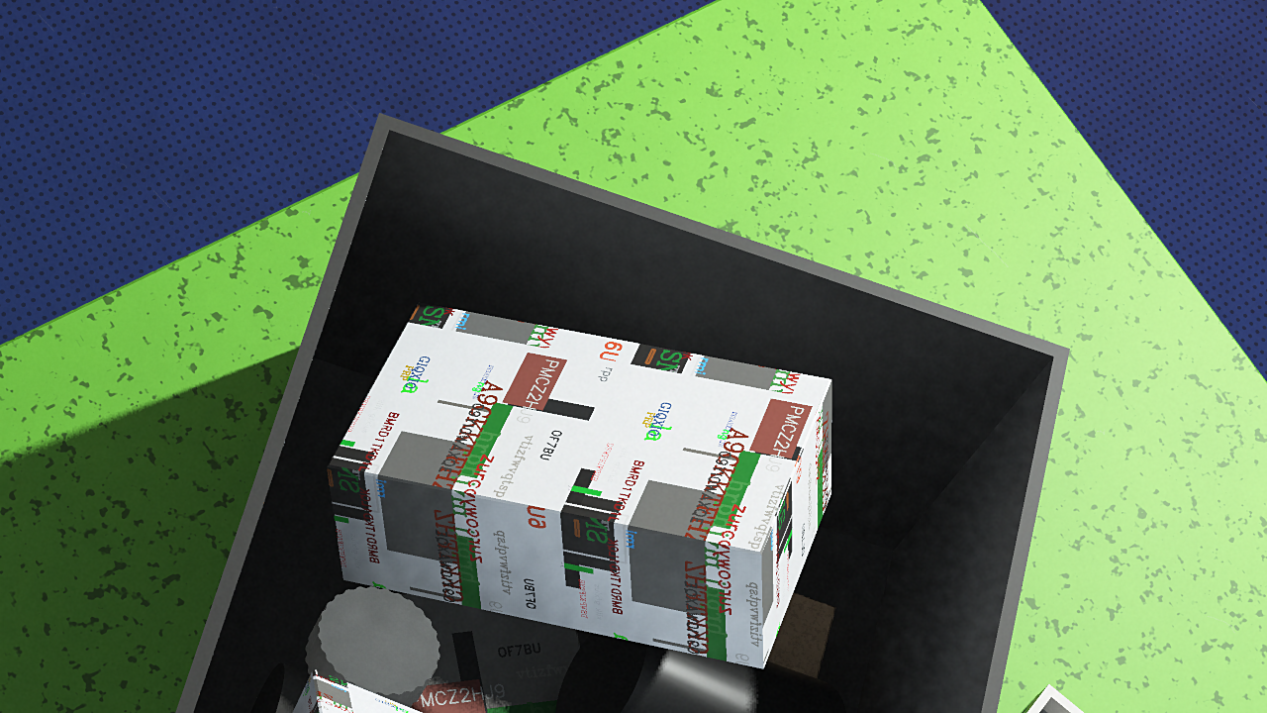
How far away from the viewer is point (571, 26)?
2550 millimetres

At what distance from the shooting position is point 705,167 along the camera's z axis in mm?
1544

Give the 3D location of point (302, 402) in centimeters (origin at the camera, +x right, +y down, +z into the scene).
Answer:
(-15.2, 2.1, 143.5)

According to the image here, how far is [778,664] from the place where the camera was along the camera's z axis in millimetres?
1361

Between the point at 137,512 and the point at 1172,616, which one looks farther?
the point at 1172,616

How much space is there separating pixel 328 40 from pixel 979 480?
4.103ft

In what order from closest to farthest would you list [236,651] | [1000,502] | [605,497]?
[605,497]
[1000,502]
[236,651]

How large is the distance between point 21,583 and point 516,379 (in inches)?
10.51

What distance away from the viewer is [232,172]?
2.419 meters

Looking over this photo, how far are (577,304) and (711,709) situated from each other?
0.183m

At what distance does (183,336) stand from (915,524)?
349mm

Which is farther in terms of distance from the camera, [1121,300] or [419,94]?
[419,94]

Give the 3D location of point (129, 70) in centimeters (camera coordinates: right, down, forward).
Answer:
(-39.4, -22.3, 243.7)

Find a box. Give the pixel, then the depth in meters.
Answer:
(585,482), 1.207 meters

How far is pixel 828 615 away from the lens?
1.407m

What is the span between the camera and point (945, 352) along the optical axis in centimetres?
130.2

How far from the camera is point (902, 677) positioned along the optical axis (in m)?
1.365

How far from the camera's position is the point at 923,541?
4.646ft
